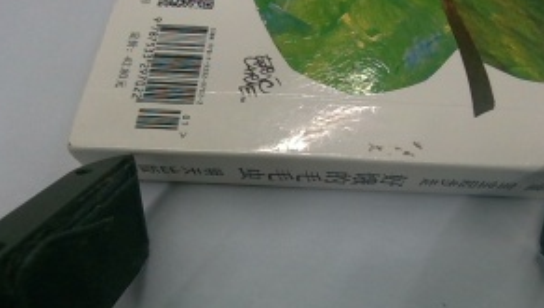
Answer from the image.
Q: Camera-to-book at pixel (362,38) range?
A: I'd estimate 9.3 centimetres.
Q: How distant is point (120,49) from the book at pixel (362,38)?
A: Best guess: 5.4 centimetres.
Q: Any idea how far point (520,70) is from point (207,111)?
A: Straight line: 7.0 centimetres.
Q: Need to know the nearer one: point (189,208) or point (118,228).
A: Point (118,228) is closest.
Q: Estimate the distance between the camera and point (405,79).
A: 8.7 centimetres.
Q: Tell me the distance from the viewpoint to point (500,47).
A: The depth is 8.9 centimetres.
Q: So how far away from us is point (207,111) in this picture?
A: The camera is 8.6 centimetres from point (207,111).
